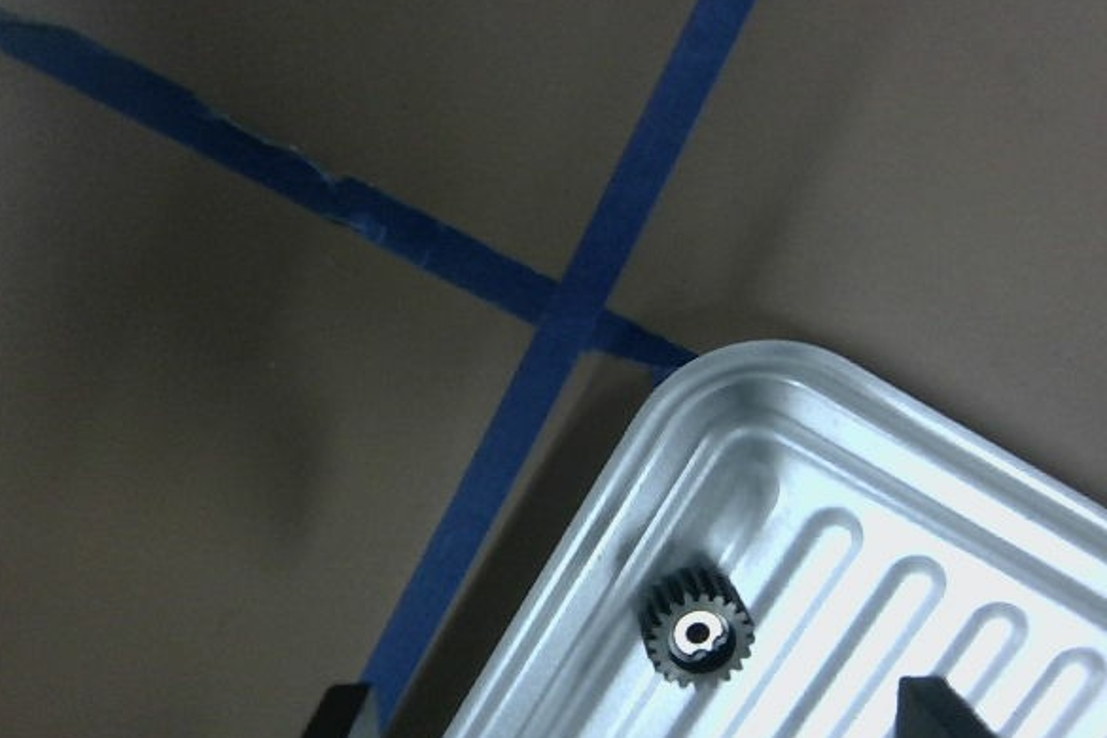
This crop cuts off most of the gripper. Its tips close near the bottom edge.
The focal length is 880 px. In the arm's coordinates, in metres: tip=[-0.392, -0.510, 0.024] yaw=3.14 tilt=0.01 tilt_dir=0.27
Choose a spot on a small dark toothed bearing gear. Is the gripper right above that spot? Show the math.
Small dark toothed bearing gear: pixel (699, 632)
Where the gripper would land: (624, 648)
Gap right in the picture ≈ 0.014 m
Gap up in the picture ≈ 0.007 m
Picture right, in the arm's axes = (cos(yaw), sin(yaw)) = (cos(3.14), sin(3.14)) = (-1.000, 0.002)
Picture up, in the arm's axes = (-sin(yaw), cos(yaw)) = (-0.002, -1.000)
Move = gap right × picture right + gap up × picture up = 0.014 × (-1.000, 0.002) + 0.007 × (-0.002, -1.000) = (-0.014, -0.007) m
New position = tip + move = (-0.392, -0.510) + (-0.014, -0.007) = (-0.406, -0.517) m
Length of the move = √((-0.014)² + (-0.007)²) = 0.016 m
Lined up (within 0.02 m)? 0.016 < 0.02, so yes
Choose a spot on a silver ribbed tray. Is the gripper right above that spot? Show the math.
Silver ribbed tray: pixel (888, 545)
Where the gripper would land: (624, 648)
Gap right in the picture ≈ 0.054 m
Gap up in the picture ≈ 0.022 m
Picture right, in the arm's axes = (cos(yaw), sin(yaw)) = (cos(3.14), sin(3.14)) = (-1.000, 0.002)
Picture up, in the arm's axes = (-sin(yaw), cos(yaw)) = (-0.002, -1.000)
Move = gap right × picture right + gap up × picture up = 0.054 × (-1.000, 0.002) + 0.022 × (-0.002, -1.000) = (-0.054, -0.022) m
New position = tip + move = (-0.392, -0.510) + (-0.054, -0.022) = (-0.446, -0.532) m
Length of the move = √((-0.054)² + (-0.022)²) = 0.058 m
Lined up (within 0.02 m)? 0.058 ≥ 0.02, so no
